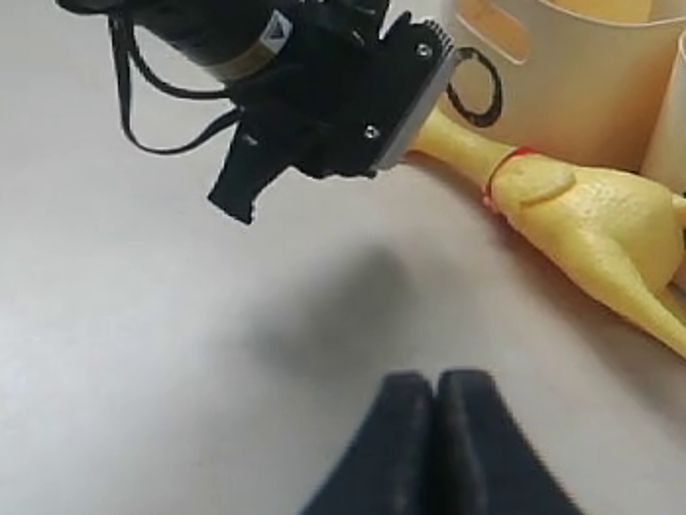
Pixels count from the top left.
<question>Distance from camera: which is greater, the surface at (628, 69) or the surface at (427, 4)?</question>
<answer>The surface at (427, 4).</answer>
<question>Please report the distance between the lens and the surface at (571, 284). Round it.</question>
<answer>23 in.</answer>
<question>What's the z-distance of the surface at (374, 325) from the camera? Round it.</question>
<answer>22 in.</answer>
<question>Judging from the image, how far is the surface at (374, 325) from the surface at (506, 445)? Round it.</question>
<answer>18 in.</answer>
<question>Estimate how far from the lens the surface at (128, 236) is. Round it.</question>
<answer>23 in.</answer>
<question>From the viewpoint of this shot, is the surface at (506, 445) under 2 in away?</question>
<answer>No.</answer>
